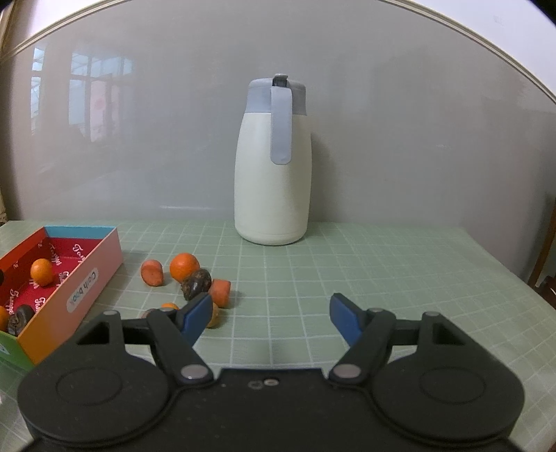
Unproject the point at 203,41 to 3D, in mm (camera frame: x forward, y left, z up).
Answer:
(390, 135, 386)

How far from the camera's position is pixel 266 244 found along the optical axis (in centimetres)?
42.3

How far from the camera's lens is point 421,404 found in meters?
0.040

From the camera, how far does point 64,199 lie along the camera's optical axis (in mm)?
505

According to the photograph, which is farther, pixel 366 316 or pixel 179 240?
pixel 179 240

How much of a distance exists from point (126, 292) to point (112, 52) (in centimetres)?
51.2

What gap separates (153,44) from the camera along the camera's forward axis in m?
0.383

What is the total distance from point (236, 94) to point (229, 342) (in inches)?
16.92

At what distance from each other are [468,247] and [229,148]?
0.549 m

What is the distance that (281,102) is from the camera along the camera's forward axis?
30.1cm

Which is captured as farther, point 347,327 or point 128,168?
point 128,168

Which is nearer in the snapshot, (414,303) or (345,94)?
(414,303)

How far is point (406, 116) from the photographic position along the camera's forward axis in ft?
1.491

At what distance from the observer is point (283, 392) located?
0.050 m

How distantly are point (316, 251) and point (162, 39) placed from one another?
1.710 feet

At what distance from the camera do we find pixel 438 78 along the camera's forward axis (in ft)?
1.353

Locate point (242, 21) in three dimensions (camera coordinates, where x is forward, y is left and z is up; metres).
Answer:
(0.375, 0.057, 0.425)
